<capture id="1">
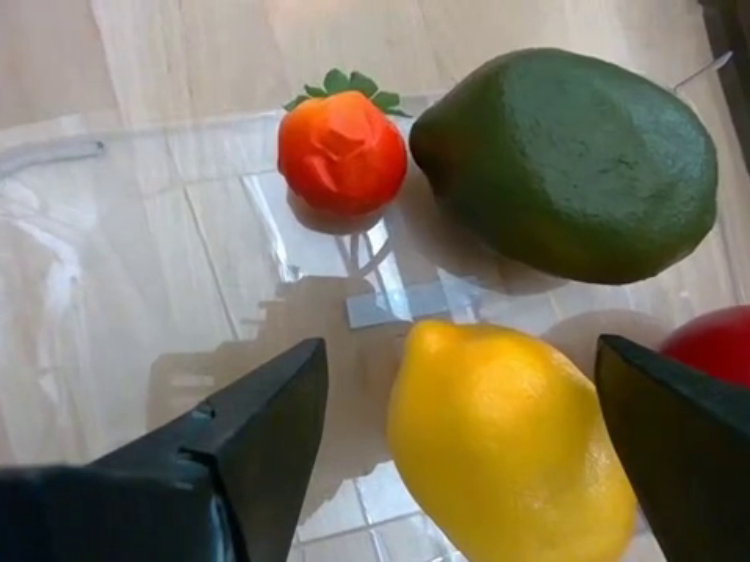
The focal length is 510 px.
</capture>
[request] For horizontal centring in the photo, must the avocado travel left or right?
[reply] left
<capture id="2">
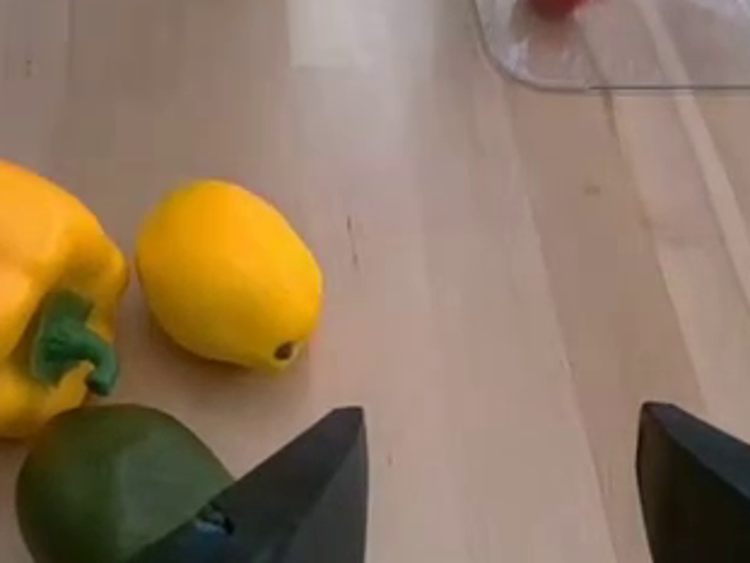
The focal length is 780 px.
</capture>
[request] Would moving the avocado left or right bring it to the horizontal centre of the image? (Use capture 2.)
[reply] right
